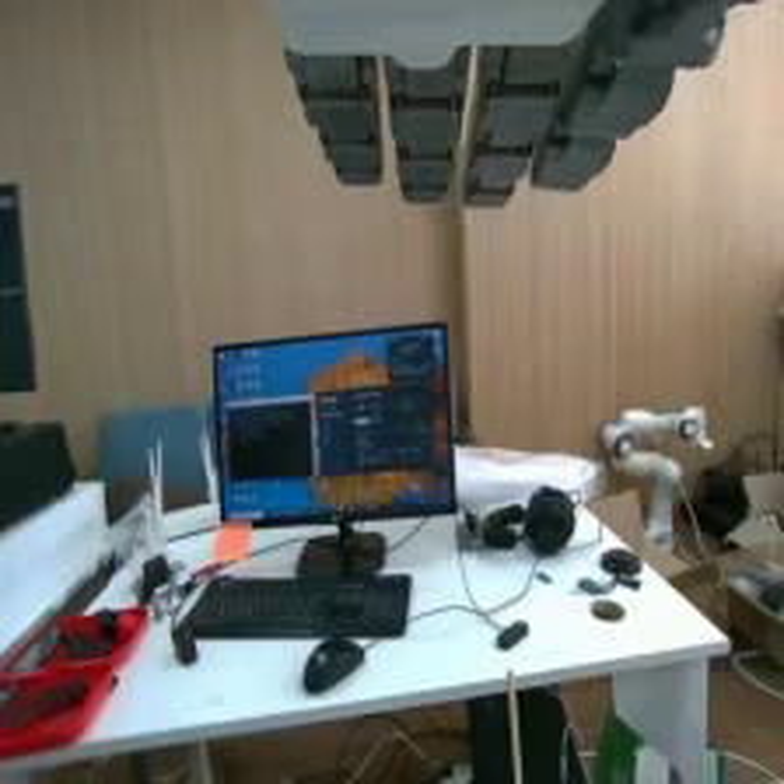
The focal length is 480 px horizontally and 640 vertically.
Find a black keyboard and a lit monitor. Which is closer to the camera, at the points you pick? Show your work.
Black keyboard: pixel (299, 607), depth: about 92.2 cm
Lit monitor: pixel (334, 428), depth: about 107.7 cm
Compare the depths: 92.2 < 107.7
Answer: black keyboard
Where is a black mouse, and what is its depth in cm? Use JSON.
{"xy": [334, 663], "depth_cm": 75.6}
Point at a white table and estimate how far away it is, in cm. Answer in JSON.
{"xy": [575, 649], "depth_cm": 78.0}
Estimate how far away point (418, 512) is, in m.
1.060
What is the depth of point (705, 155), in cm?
263.2
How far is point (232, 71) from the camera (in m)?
2.552
